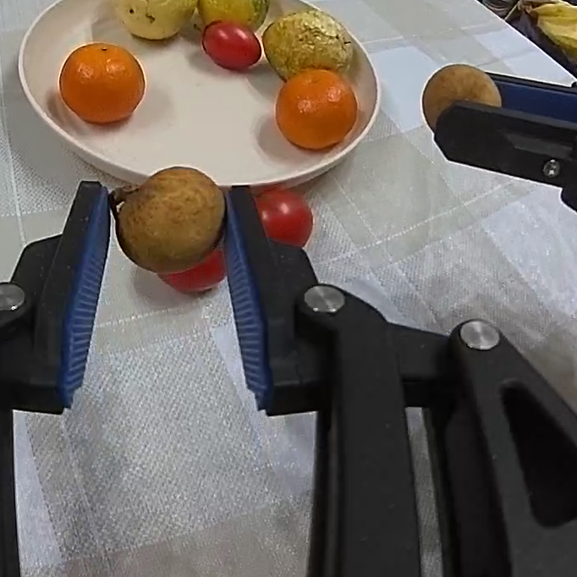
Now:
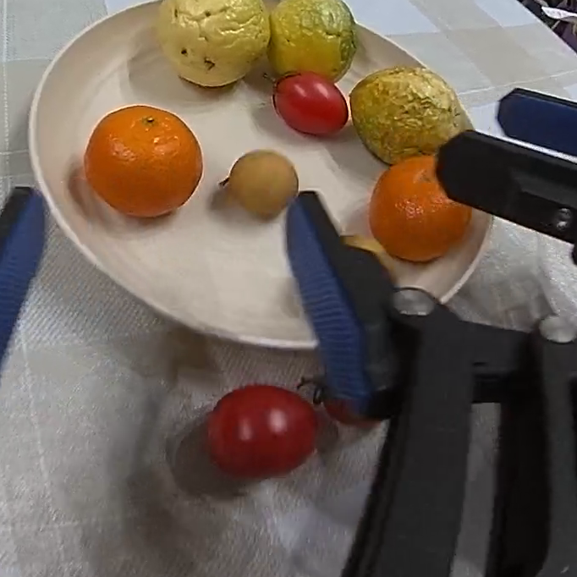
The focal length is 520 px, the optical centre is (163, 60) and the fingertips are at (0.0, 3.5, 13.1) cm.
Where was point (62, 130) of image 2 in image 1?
[41, 71]
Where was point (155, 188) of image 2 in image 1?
[109, 93]
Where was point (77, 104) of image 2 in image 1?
[52, 54]
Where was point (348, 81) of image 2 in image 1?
[263, 28]
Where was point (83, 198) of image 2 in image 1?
[59, 113]
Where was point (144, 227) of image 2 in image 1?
[103, 130]
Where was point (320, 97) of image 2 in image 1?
[238, 38]
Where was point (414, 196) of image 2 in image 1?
[307, 95]
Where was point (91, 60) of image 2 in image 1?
[62, 23]
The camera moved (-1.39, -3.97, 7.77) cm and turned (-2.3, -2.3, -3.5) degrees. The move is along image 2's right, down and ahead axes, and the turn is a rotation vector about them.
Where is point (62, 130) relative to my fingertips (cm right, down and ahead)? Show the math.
Same point in image 1: (41, 71)
Lens distortion: small
With the camera's turn undone = (41, 71) rotated by (2.3, 2.3, 3.5) degrees = (63, 43)
Parallax in y = 43 − 130 = -87 px
Pixels from centre = 43 − 60 = -17 px
Depth = (focal length × move down − pixels from centre × move ahead) ÷ parallax = (520 × (-3.97) − (-17) × 7.77) ÷ (-87) = (-2064.4 − (-132.09)) ÷ (-87) = -1932.31 ÷ (-87) = 22.2 cm
Right of the camera = (x − centre x) × depth ÷ focal length = (62 − 163) × 22.2 ÷ 520 = -4.3 cm
Down from the camera = (y − centre y) × depth ÷ focal length = (130 − 60) × 22.2 ÷ 520 = 3.0 cm
Offset = (right, down, depth) − fingertips = (-4.3, 3.0, 22.2) − (0.0, 3.5, 13.1) = (-4.3, -0.5, 9.1) cm
Between the fingers? no
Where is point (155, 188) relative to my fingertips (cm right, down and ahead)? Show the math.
Same point in image 1: (109, 93)
Lens distortion: small
With the camera's turn undone = (109, 93) rotated by (2.3, 2.3, 3.5) degrees = (129, 69)
Parallax in y = 69 − 188 = -119 px
Pixels from centre = 69 − 60 = 9 px
Depth = (focal length × move down − pixels from centre × move ahead) ÷ parallax = (520 × (-3.97) − 9 × 7.77) ÷ (-119) = (-2064.4 − 69.93) ÷ (-119) = -2134.33 ÷ (-119) = 17.9 cm
Right of the camera = (x − centre x) × depth ÷ focal length = (155 − 163) × 17.9 ÷ 520 = -0.3 cm
Down from the camera = (y − centre y) × depth ÷ focal length = (188 − 60) × 17.9 ÷ 520 = 4.4 cm
Offset = (right, down, depth) − fingertips = (-0.3, 4.4, 17.9) − (0.0, 3.5, 13.1) = (-0.3, 0.9, 4.8) cm
Between the fingers? no
